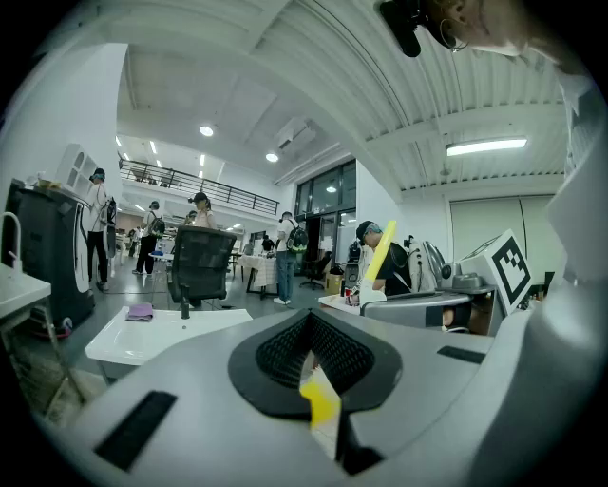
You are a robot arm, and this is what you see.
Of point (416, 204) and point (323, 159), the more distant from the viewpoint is point (323, 159).
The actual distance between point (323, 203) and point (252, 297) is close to 440 cm.
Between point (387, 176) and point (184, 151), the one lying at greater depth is point (184, 151).
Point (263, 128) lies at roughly 438 cm from the camera.
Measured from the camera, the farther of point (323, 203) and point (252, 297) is point (323, 203).
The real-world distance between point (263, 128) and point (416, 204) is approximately 550 cm.
